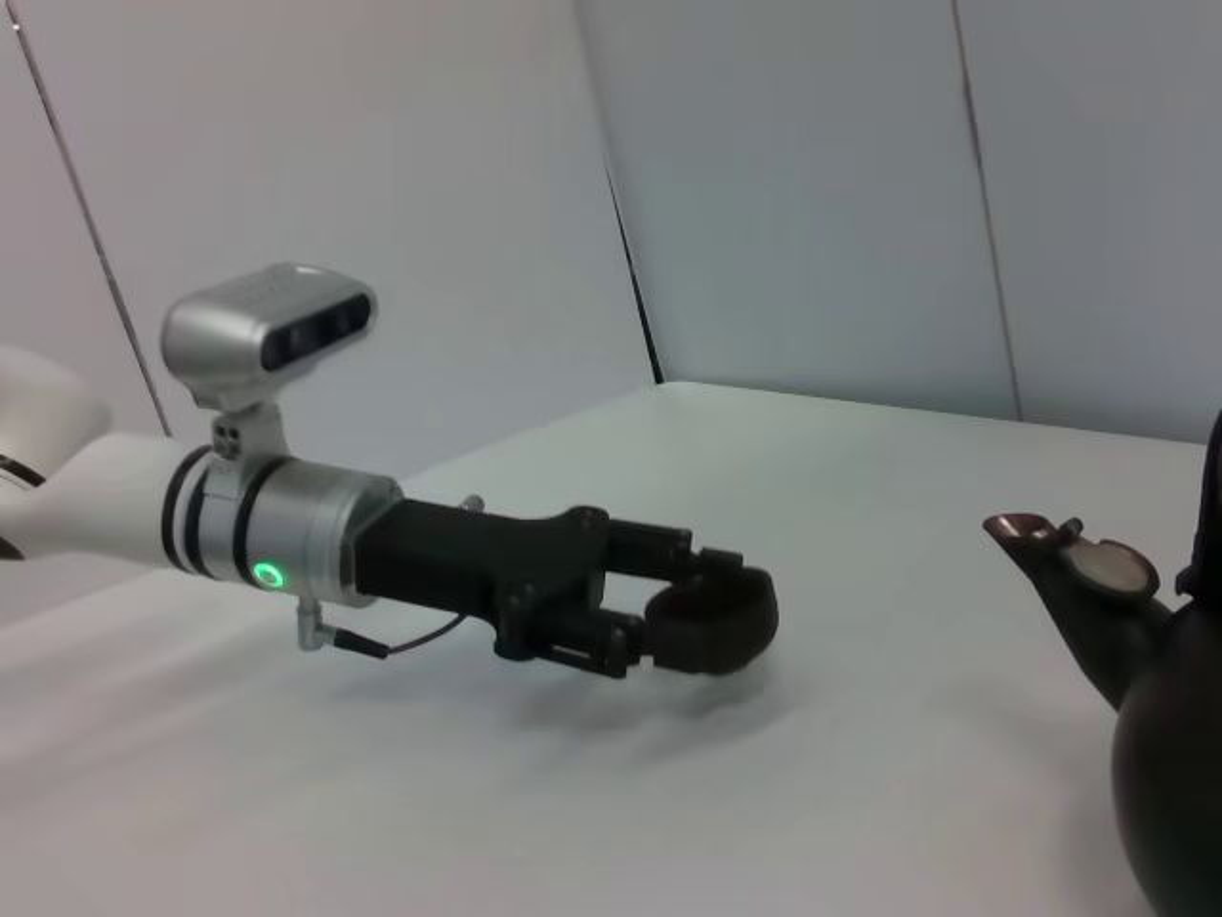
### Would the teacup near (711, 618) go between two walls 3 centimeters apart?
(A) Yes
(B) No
(B) No

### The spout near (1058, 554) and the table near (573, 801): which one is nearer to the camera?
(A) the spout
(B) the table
(A) the spout

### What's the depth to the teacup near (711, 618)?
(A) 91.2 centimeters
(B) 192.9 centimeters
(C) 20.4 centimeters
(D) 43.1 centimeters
(D) 43.1 centimeters

